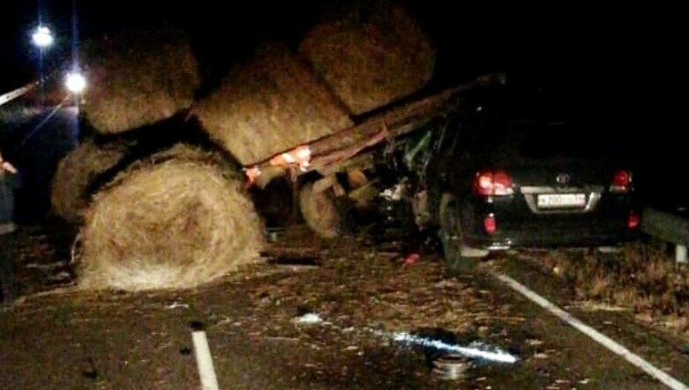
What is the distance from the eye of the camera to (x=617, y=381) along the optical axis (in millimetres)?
6528

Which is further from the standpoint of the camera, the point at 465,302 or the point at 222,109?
the point at 222,109

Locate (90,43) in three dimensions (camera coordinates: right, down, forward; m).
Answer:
(-3.45, -2.06, 11.88)

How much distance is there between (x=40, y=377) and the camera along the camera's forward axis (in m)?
6.71

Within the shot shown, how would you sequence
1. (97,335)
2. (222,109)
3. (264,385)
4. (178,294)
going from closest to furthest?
(264,385)
(97,335)
(178,294)
(222,109)

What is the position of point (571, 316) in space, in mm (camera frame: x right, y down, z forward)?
(2118, 1136, 8222)

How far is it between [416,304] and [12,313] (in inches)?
155

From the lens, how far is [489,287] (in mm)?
9265

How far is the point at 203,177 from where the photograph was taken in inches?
368

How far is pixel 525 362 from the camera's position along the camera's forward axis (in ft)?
22.8

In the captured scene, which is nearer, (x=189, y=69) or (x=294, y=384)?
(x=294, y=384)

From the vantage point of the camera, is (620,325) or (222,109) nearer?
(620,325)

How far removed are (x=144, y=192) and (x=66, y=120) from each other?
20.3 meters

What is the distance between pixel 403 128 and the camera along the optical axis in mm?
11535

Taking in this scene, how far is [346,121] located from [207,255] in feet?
9.58

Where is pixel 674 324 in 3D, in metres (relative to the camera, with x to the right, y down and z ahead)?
(2.93, 1.15, 7.83)

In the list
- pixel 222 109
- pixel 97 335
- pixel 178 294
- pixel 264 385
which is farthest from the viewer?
pixel 222 109

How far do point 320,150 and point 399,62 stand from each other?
1620mm

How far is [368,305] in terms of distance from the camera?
8.60 meters

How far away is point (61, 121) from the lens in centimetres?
2796

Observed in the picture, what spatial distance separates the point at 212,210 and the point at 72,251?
1565 millimetres

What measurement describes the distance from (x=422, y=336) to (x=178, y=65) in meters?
5.47

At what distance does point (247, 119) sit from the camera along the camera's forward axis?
11.0m
